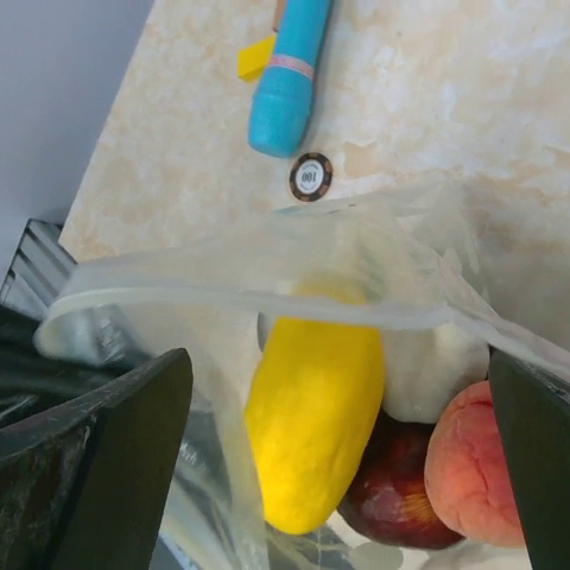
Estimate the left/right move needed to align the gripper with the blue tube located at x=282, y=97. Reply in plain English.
4.9cm to the left, more or less.

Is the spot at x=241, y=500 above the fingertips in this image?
No.

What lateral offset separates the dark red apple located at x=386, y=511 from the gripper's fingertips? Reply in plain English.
Probably 1.9cm to the right.

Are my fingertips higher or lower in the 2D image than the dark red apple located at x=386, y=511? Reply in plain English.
In the 2D image, the fingertips appear higher than the dark red apple located at x=386, y=511.

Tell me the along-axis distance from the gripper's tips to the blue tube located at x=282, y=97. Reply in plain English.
Looks like 27.6cm.

